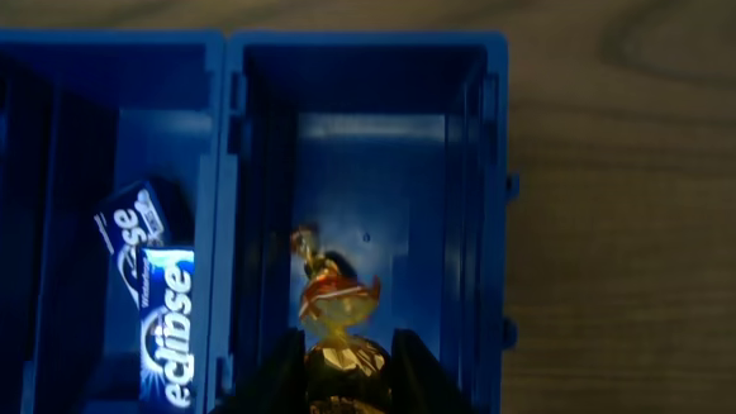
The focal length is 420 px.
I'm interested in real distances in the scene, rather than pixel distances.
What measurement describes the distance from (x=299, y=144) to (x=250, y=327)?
0.335 ft

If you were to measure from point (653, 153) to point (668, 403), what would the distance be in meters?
0.132

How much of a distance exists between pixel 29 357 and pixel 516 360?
233 mm

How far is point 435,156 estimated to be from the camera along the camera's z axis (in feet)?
0.740

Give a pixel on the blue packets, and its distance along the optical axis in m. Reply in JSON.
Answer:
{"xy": [155, 313], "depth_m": 0.181}

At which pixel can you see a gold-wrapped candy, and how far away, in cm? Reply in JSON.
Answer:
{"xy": [346, 376], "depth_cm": 8.3}

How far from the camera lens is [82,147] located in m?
0.202

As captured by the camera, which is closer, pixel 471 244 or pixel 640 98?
pixel 471 244

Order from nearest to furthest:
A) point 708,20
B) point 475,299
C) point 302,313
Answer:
1. point 475,299
2. point 302,313
3. point 708,20

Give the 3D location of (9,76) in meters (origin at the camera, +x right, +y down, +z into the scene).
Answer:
(-0.146, -0.053, 0.162)

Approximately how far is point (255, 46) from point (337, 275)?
117 millimetres

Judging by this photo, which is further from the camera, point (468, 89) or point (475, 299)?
point (468, 89)

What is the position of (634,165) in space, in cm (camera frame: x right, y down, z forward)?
(14.4, -2.3, 22.8)

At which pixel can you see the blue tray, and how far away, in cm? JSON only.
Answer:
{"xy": [494, 161], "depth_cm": 14.6}

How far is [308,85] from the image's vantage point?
187 mm

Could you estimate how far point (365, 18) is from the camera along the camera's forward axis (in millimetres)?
234

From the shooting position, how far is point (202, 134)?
0.227 m

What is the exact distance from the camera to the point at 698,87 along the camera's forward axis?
9.05 inches

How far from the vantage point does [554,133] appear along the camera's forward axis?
229mm

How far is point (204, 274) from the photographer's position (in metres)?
0.146
